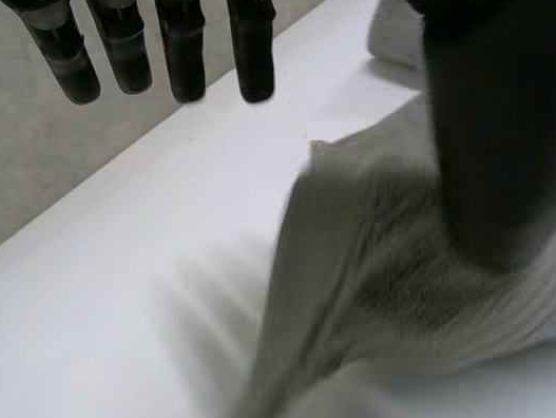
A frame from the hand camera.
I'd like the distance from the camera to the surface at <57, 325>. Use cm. 38.3
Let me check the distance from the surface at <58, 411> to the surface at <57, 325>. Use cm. 9.9
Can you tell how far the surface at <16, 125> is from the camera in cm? 59.9
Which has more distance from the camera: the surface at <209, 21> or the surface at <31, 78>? surface at <209, 21>
